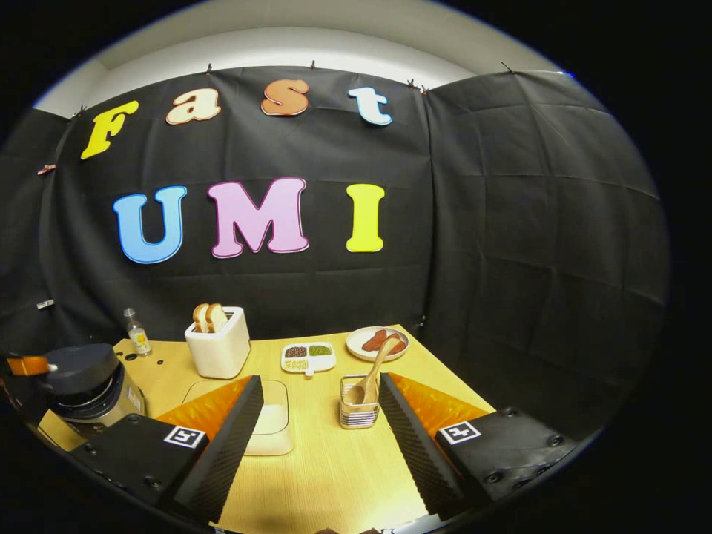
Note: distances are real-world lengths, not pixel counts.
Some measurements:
spatial distance point 311,271 to point 188,197: 22.2 inches
spatial distance point 147,198 to point 238,270: 19.0 inches
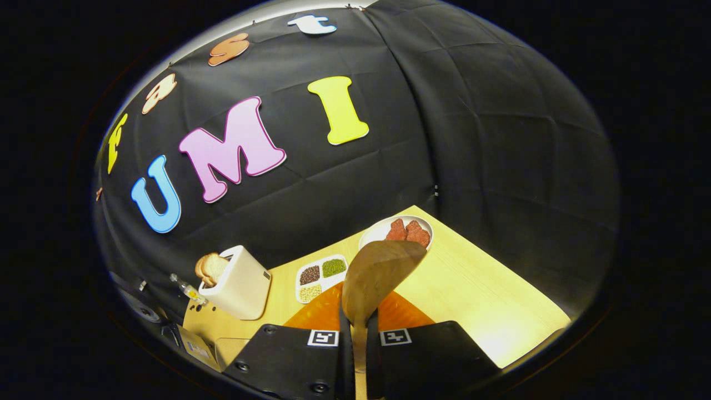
spatial distance point 402,304 to point 470,301: 10.7 inches
spatial distance point 437,221 to point 366,130: 18.1 inches
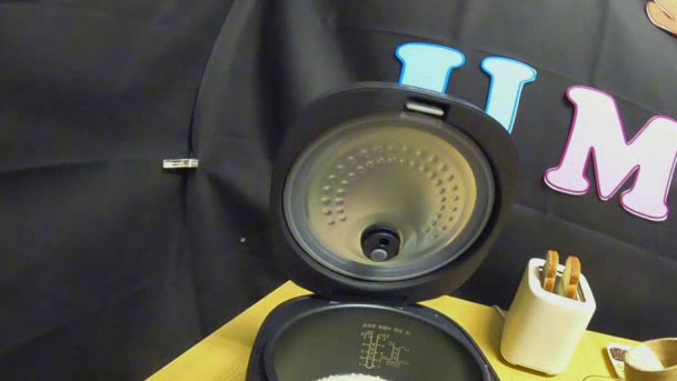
spatial distance point 563,49 to point 458,128: 26.2 inches
spatial distance point 558,87 to point 181,278: 44.5 inches
